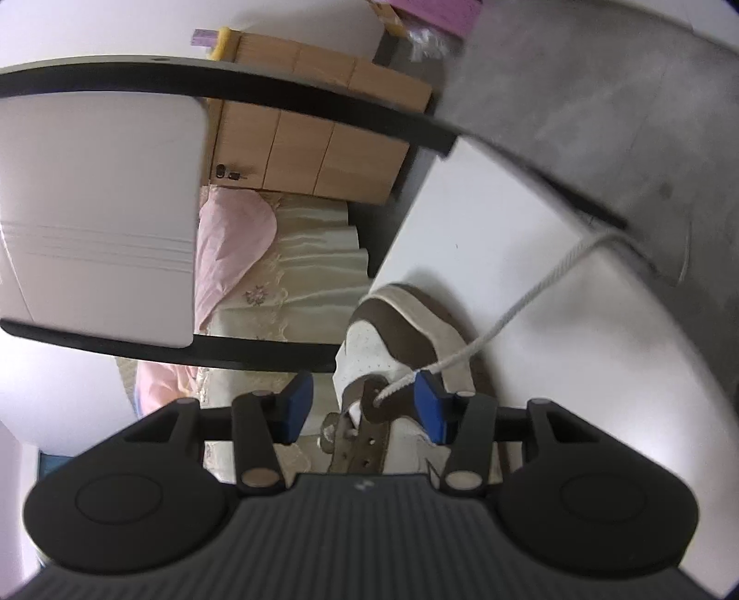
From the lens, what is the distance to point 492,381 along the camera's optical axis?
21.7 centimetres

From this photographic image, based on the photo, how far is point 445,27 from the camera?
710 millimetres

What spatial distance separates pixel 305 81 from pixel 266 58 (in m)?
0.634

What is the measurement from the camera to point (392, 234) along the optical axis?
108.4cm

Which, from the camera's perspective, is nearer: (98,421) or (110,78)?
(110,78)

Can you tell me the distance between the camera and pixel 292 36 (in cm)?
94.9

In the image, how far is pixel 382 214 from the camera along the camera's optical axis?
3.740 feet

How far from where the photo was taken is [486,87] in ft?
2.389

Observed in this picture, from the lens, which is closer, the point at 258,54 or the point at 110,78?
the point at 110,78

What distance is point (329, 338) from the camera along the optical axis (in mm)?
725

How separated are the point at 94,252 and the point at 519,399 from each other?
37.3 centimetres

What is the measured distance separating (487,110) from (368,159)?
36.5 cm

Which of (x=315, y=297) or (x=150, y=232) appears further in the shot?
(x=315, y=297)

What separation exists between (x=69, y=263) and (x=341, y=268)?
68.7 cm

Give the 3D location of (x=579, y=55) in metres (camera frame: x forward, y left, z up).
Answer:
(0.475, -0.454, 0.503)

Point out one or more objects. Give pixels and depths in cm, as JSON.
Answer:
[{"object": "pink pillow", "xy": [230, 248], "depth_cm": 83.9}]

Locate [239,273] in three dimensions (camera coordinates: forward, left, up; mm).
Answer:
(779, 289, 54)

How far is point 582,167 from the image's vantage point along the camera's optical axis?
532 mm
